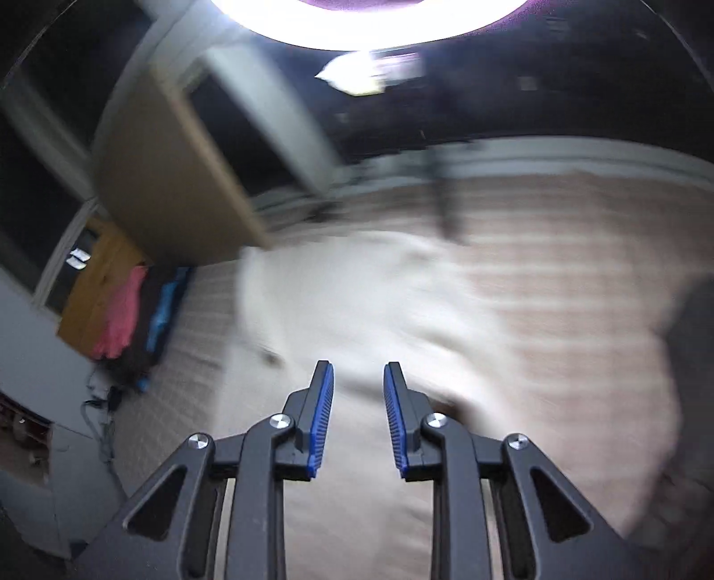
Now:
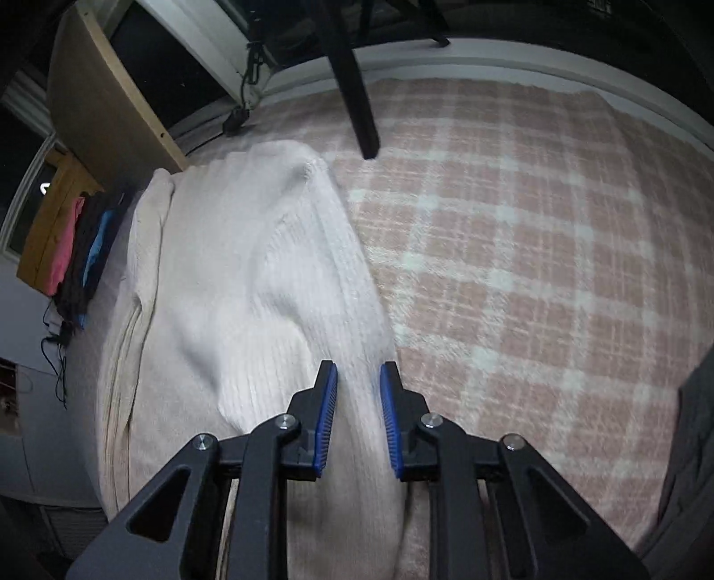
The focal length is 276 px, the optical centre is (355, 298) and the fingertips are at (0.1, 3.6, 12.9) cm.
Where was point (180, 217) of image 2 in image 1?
[293, 288]
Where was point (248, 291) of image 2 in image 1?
[403, 338]
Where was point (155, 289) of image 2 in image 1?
[289, 347]
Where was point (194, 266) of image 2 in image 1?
[327, 325]
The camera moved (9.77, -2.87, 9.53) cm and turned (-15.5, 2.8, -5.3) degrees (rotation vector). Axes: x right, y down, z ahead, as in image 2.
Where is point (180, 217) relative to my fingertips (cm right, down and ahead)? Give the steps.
Same point in image 1: (293, 288)
Lens distortion: too large to triangulate
Depth ≈ 24.9 cm
Right of the camera ≈ -19.2 cm
Down from the camera ≈ -8.9 cm
Offset = (right, down, depth) − fingertips = (-19.2, -8.9, 24.9) − (0.1, 3.6, 12.9) = (-19.3, -12.5, 12.0) cm
Between the fingers? no
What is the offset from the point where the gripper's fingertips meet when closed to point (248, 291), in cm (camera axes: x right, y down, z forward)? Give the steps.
Same point in image 1: (403, 338)
Lens distortion: small
With the camera's turn undone = (403, 338) rotated by (15.5, -2.8, 5.3) degrees = (389, 267)
Parallax in x = 389 − 248 = 141 px
Pixels from centre = 389 − 355 = 34 px
Depth = (focal length × move right − pixels from centre × move ahead) ÷ parallax = (276 × 9.77 − 34 × 9.53) ÷ 141 = (2696.52 − 324.02) ÷ 141 = 2372.5 ÷ 141 = 16.8 cm
Right of the camera ≈ -6.9 cm
Down from the camera ≈ -0.4 cm
Offset = (right, down, depth) − fingertips = (-6.9, -0.4, 16.8) − (0.1, 3.6, 12.9) = (-7.0, -4.0, 3.9) cm
Between the fingers? no
